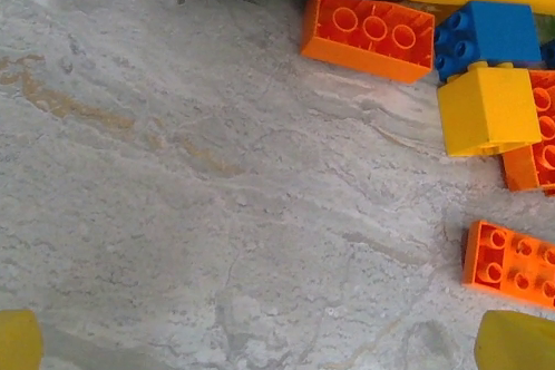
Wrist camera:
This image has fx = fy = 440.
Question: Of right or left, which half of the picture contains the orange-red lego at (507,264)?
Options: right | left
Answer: right

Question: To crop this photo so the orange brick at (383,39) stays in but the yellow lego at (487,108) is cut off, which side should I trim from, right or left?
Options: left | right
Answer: right

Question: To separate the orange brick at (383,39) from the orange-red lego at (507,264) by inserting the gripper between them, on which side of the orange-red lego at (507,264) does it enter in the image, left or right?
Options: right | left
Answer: left

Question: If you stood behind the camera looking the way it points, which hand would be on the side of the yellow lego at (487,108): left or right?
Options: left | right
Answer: right

